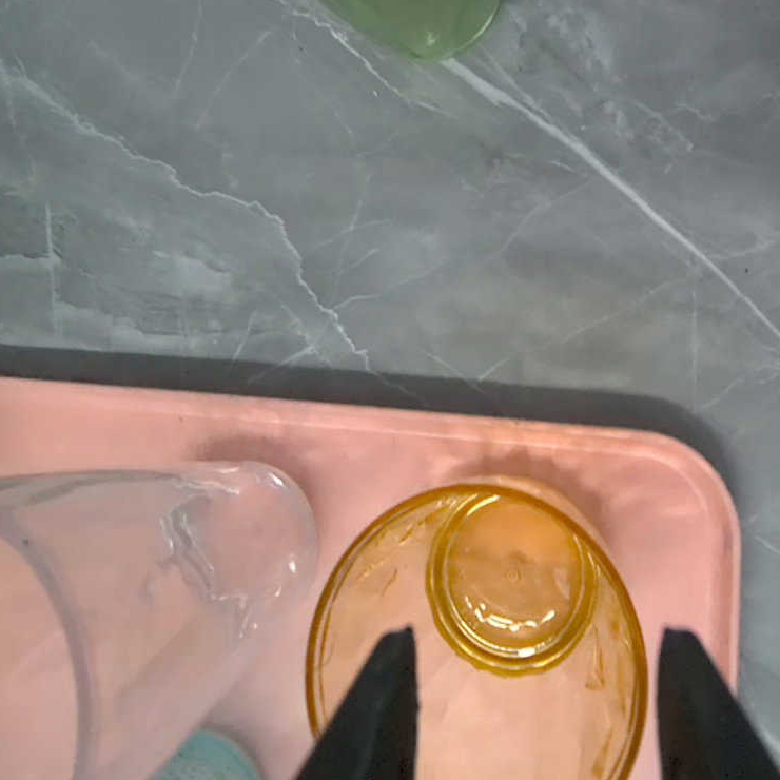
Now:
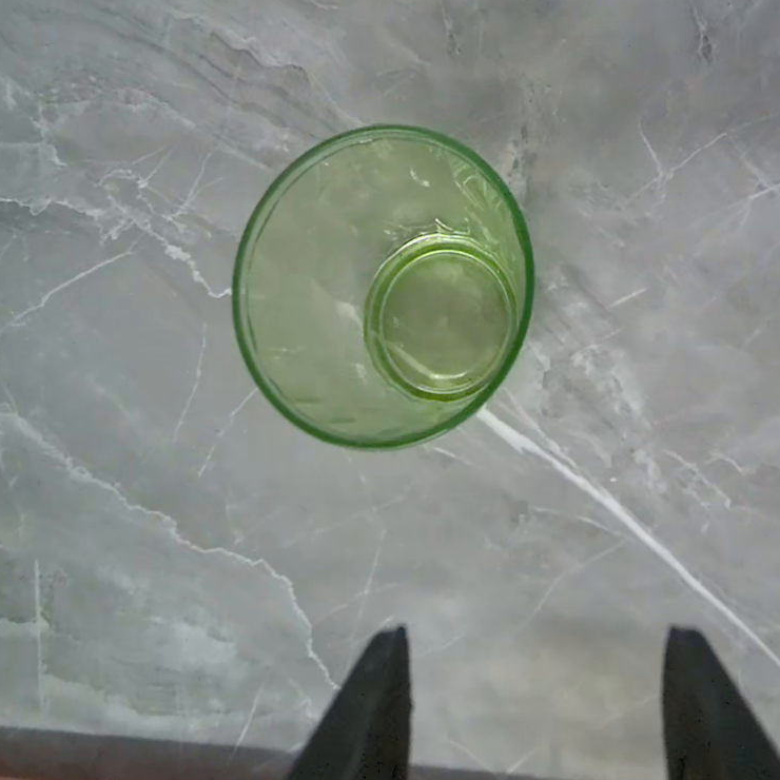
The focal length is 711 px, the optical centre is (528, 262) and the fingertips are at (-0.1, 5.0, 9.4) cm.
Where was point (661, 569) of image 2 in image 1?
[625, 206]
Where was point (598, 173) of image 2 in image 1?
out of view
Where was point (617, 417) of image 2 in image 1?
[589, 73]
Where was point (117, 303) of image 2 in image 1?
out of view
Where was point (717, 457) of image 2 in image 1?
[681, 107]
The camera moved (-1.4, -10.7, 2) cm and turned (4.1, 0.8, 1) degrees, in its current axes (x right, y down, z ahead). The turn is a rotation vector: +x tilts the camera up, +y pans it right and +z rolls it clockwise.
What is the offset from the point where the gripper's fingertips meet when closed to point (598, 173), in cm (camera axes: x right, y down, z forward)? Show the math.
In image 1: out of view, so can't triangulate
Estimated depth ≈ 28.8 cm
Right of the camera ≈ 2.8 cm
Down from the camera ≈ -3.4 cm
From the fingertips = (right, down, depth) - fingertips = (2.8, -3.4, 28.8) - (-0.1, 5.0, 9.4) = (2.9, -8.4, 19.4) cm
Would closing now pinch that exact spot? no
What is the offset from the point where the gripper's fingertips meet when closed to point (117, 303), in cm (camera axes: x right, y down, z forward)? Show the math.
In image 1: out of view, so can't triangulate
Estimated depth ≈ 29.3 cm
Right of the camera ≈ -17.1 cm
Down from the camera ≈ 1.6 cm
From the fingertips = (right, down, depth) - fingertips = (-17.1, 1.6, 29.3) - (-0.1, 5.0, 9.4) = (-17.0, -3.4, 19.9) cm
Would closing now pinch that exact spot? no
